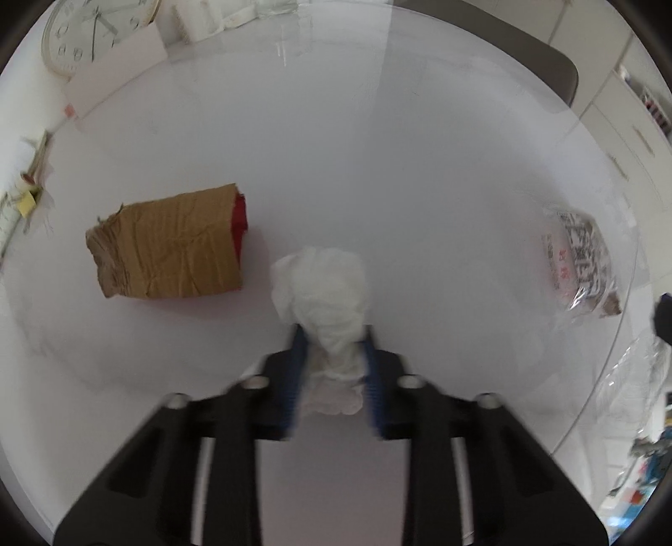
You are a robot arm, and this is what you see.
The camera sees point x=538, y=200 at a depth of 16.6 cm.
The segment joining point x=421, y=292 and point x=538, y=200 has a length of 15.3 cm.
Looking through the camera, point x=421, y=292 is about 14.0 cm away.
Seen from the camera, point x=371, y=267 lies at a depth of 14.4 cm.
